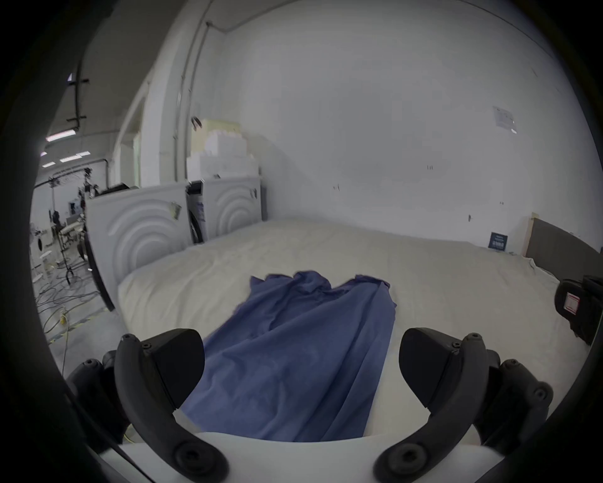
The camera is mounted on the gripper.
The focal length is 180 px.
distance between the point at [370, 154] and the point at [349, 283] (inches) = 37.6
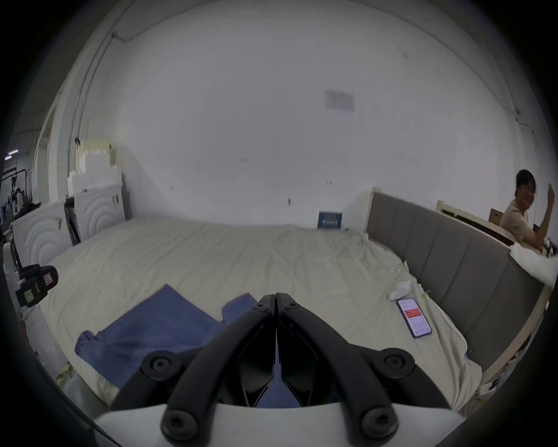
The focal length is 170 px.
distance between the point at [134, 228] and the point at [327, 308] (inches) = 53.1
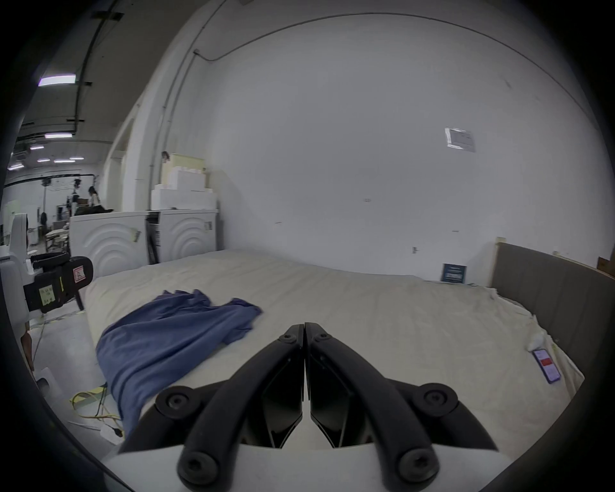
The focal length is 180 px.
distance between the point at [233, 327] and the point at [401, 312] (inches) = 22.5
